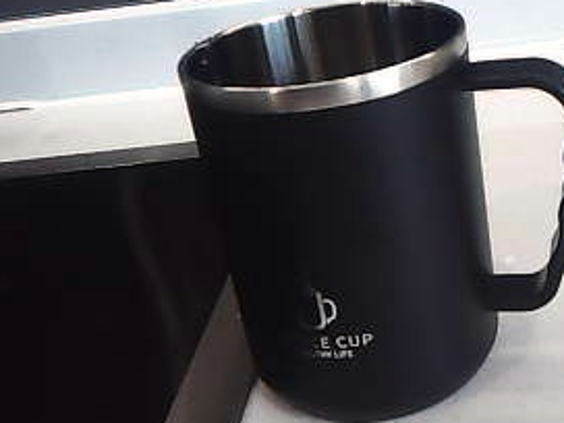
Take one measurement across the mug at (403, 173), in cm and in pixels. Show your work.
True size ≈ 12.4 cm
Endpoints: (360, 4), (458, 388)
Apparent size = √((458 - 360)² + (388 - 4)²) = 396 px
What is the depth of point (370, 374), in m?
0.27
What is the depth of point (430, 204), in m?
0.26
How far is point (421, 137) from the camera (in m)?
0.25
